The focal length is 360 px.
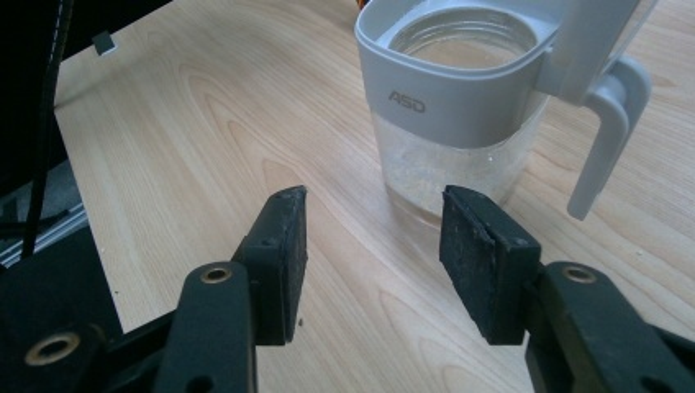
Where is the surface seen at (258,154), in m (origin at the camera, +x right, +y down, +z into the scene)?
(-0.065, -0.030, 0.260)

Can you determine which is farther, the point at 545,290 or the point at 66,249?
the point at 66,249

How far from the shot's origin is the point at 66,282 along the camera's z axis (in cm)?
24.7

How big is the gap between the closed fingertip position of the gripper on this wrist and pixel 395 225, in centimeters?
9.6

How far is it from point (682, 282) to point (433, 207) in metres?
0.115

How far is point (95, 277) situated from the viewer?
0.800 ft

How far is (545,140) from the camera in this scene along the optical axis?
21.8cm

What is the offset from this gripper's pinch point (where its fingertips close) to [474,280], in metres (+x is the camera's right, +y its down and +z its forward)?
(0.021, 0.013, -0.029)

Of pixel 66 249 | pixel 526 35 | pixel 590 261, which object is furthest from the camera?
pixel 66 249

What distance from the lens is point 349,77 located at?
288 mm

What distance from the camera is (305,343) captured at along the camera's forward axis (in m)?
0.179

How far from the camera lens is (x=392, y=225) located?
8.12 inches

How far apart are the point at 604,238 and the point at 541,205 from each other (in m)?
0.032

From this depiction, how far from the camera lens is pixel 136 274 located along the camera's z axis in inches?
8.82

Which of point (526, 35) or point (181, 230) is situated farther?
point (181, 230)

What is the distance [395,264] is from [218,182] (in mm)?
140

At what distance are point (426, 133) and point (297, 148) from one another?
0.131 metres

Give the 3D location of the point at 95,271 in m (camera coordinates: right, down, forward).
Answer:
(-0.176, 0.053, 0.248)

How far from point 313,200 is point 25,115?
121.7cm

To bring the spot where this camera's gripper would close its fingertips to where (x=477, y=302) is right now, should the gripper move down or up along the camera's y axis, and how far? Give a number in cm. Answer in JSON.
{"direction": "down", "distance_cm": 1.8}

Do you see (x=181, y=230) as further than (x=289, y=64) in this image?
No

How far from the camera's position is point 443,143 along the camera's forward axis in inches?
5.67

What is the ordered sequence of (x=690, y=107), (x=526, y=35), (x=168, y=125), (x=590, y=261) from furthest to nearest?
(x=168, y=125)
(x=690, y=107)
(x=590, y=261)
(x=526, y=35)

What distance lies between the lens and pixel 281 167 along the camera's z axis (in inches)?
9.79

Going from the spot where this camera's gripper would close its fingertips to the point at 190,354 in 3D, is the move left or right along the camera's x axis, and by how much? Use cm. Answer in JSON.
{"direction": "left", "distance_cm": 3.1}

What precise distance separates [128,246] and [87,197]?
0.073 m

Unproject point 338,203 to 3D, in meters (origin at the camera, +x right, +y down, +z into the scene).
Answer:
(-0.005, 0.005, 0.222)
